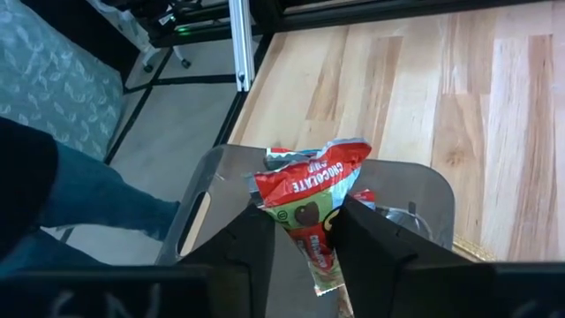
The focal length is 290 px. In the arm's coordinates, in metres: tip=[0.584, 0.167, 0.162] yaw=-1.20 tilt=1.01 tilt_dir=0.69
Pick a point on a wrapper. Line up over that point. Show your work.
Wrapper: at (304, 227)
Going straight down, the gripper lands at: (308, 206)
Error right in the picture ≈ 0.003 m
Error up in the picture ≈ -0.012 m
Picture right, in the arm's axes = (cos(yaw), sin(yaw)) = (cos(-1.20), sin(-1.20)) = (0.362, -0.932)
Picture up, in the arm's axes = (-sin(yaw), cos(yaw)) = (0.932, 0.362)
Move = error right × picture right + error up × picture up = 0.003 × (0.362, -0.932) + (-0.012) × (0.932, 0.362) = (-0.010, -0.007) m
Goal = tip + move = (0.584, 0.167) + (-0.010, -0.007) = (0.574, 0.160) m
Length of the move = √((-0.010)² + (-0.007)²) = 0.012 m
Lined up already (within 0.02 m)? 0.012 < 0.02, so yes
